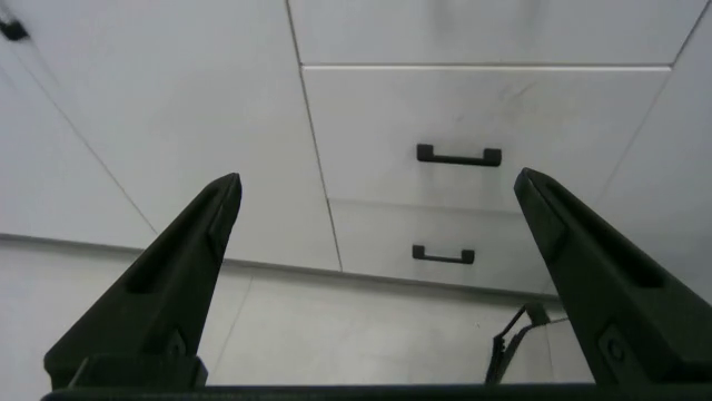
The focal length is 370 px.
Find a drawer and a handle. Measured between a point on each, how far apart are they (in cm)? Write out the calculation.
Drawer: pixel (560, 116), depth ≈ 41.7 cm
Handle: pixel (491, 160), depth ≈ 45.4 cm
Offset across the image ≈ 8.0 cm
Depth offset = 45.4 − 41.7 = 3.7 cm
Total distance = √(offset across the image² + depth offset²) = √(8.0² + 3.7²) = 8.8 cm
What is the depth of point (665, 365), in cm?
6.8
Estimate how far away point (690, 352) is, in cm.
6.6
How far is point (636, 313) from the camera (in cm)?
7.5
